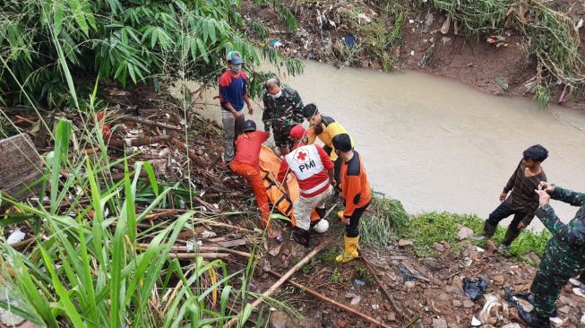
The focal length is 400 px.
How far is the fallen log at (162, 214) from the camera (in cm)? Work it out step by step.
Edge pixels: (143, 217), (176, 211)
True size ≈ 25.0 cm
Size in pixels = √((176 − 143)² + (217 − 211)²) = 34 px
Distance = focal length × true size / size in pixels = 400 × 25.0 / 34 = 294.1 cm
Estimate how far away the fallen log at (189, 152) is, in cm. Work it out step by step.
Edge pixels: (171, 138), (206, 167)
True size ≈ 45.3 cm
Size in pixels = √((206 − 171)² + (167 − 138)²) = 45 px
Distance = focal length × true size / size in pixels = 400 × 45.3 / 45 = 402.7 cm
